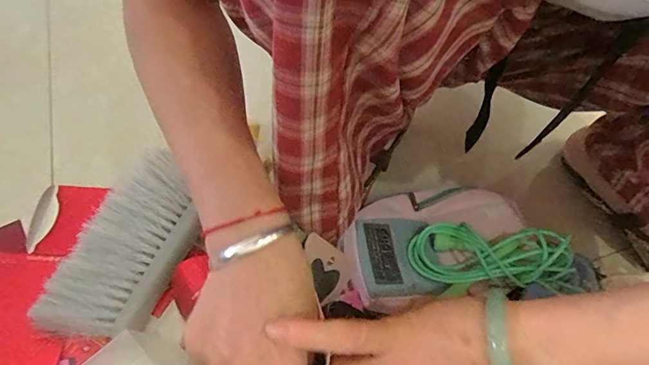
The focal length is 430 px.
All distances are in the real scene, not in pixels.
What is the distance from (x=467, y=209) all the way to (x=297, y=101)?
30.9 cm

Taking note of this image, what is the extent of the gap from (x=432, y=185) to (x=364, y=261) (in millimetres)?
184

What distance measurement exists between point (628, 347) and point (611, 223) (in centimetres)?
33.4

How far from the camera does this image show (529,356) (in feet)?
0.845

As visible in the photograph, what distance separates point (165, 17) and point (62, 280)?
273mm

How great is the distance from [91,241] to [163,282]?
0.080 metres

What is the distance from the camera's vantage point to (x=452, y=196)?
47.8 cm

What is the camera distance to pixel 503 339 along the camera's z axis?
0.862 feet

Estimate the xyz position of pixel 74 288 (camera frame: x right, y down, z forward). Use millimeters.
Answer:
(-236, 100, 401)

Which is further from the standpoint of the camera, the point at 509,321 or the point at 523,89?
the point at 523,89

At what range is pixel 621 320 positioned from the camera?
24.0 centimetres

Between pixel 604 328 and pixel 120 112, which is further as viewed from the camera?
pixel 120 112

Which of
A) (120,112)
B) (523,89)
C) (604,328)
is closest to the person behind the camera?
(604,328)

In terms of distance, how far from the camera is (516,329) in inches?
10.37

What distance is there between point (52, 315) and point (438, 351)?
0.347m

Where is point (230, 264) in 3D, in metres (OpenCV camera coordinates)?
(-0.058, 0.050, 0.260)

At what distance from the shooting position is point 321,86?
0.217 meters

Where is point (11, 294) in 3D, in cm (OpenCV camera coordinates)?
(-31.3, 11.2, 42.6)

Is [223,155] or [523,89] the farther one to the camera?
[523,89]

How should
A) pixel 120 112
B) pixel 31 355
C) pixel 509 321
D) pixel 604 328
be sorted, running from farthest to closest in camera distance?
pixel 120 112 → pixel 31 355 → pixel 509 321 → pixel 604 328

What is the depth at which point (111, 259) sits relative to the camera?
1.354 feet

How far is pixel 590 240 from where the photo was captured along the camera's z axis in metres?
0.524

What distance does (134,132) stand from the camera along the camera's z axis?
561mm
